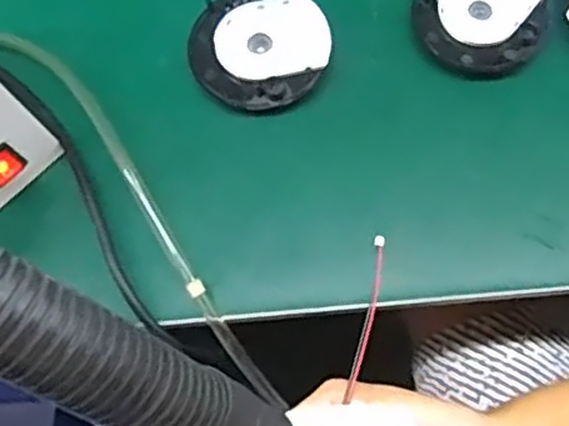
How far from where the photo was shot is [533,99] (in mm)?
516

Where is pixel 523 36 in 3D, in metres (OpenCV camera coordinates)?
(0.165, -0.123, 0.488)

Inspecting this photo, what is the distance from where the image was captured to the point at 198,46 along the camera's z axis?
1.702 ft

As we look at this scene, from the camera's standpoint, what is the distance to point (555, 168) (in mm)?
523

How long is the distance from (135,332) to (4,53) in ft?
1.227

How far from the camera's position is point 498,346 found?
57.6cm

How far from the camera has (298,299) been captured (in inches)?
20.08

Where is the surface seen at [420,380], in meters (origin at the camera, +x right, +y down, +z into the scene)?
(0.117, 0.142, 0.627)

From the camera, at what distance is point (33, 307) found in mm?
216

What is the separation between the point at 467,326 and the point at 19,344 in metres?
0.432

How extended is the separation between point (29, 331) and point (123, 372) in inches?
1.15

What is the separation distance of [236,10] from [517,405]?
0.324 metres

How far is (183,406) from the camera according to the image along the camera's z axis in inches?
9.58

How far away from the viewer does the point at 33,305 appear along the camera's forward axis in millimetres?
217

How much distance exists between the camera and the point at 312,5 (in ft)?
1.689

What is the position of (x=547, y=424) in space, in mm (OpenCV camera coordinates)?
(125, 101, 342)

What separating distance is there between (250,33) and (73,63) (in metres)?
0.130
